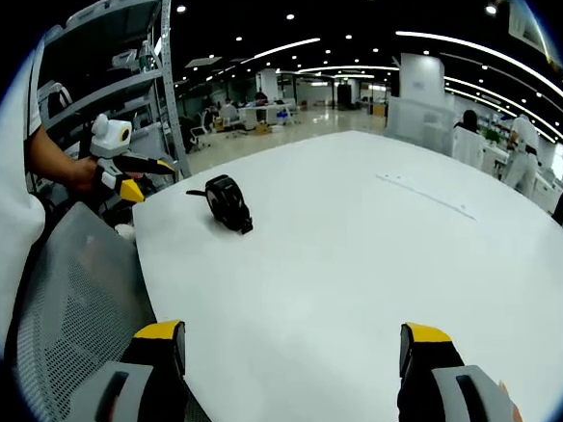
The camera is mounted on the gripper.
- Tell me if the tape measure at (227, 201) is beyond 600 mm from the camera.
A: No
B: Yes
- A
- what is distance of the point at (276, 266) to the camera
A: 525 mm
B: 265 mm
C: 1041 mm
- B
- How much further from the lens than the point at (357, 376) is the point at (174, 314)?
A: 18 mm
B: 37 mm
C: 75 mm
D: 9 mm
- C
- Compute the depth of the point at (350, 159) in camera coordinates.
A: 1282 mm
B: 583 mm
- B
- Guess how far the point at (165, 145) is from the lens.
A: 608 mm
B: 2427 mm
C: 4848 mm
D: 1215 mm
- D
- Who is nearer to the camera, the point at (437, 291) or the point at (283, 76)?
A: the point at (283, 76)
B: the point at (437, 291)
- B
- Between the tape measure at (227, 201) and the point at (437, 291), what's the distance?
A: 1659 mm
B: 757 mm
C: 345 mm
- C
